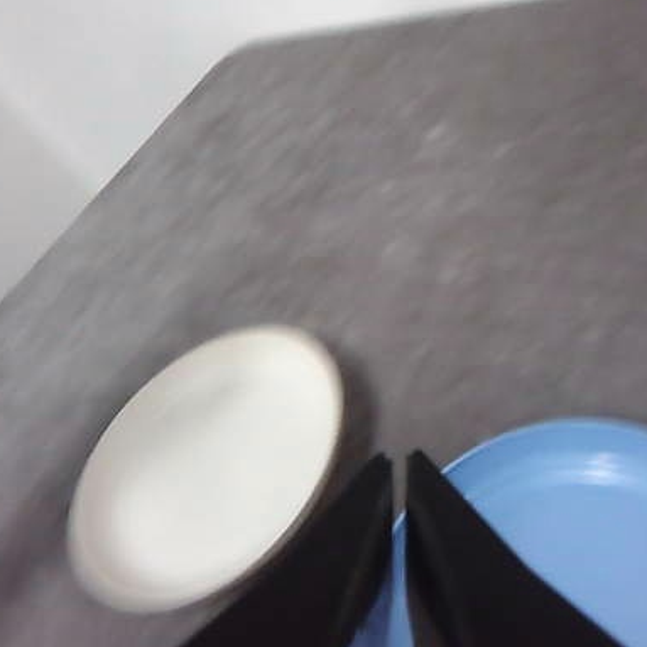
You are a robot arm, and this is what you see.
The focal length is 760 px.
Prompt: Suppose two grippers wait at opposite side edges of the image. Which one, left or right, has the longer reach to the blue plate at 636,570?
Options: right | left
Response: left

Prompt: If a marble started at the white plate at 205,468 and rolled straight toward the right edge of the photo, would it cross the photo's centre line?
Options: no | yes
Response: yes

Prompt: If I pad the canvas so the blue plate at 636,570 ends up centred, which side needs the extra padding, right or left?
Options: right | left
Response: right

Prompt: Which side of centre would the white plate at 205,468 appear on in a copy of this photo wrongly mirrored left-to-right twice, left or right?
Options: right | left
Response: left

